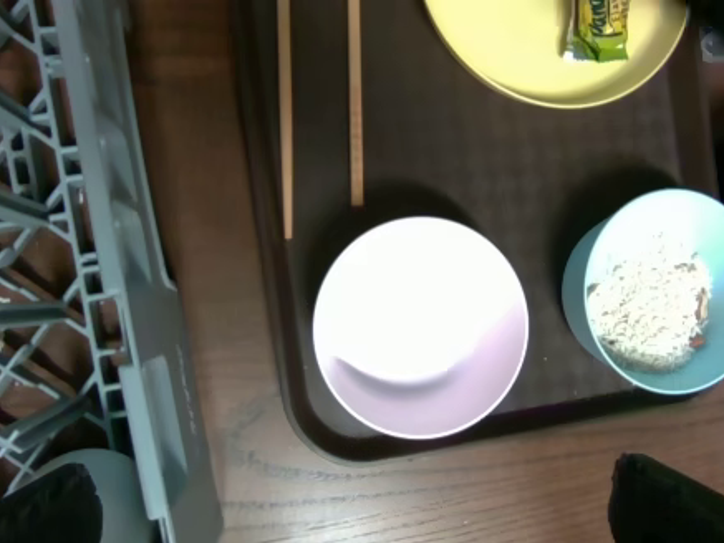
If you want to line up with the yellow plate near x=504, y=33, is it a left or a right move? right
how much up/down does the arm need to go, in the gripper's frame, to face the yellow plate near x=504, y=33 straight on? up by 2.9 inches
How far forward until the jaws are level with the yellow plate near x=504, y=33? 12.3 inches
